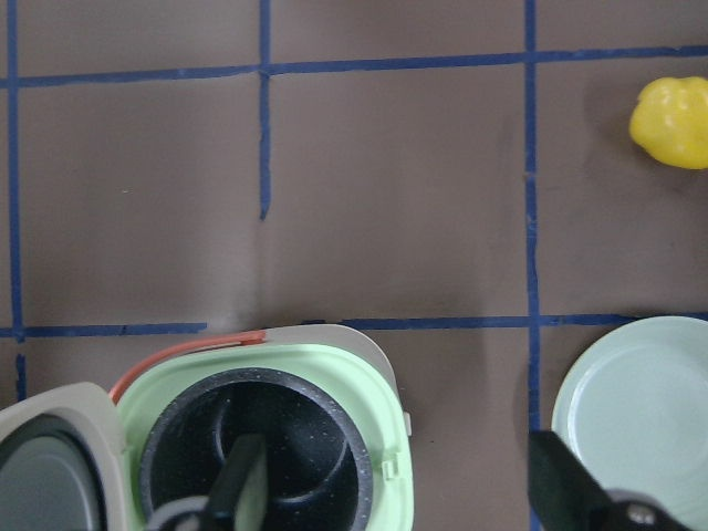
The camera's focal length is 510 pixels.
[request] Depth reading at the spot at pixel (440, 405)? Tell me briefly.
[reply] Depth: 472 mm.
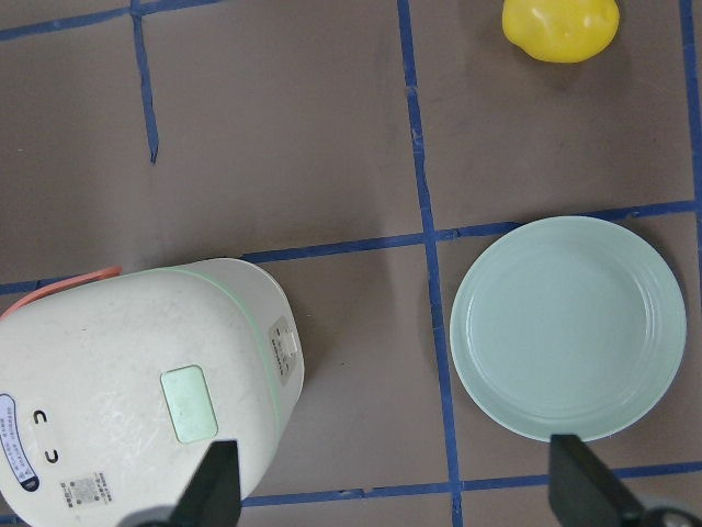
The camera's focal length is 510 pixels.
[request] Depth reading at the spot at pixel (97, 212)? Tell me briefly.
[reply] Depth: 489 mm.
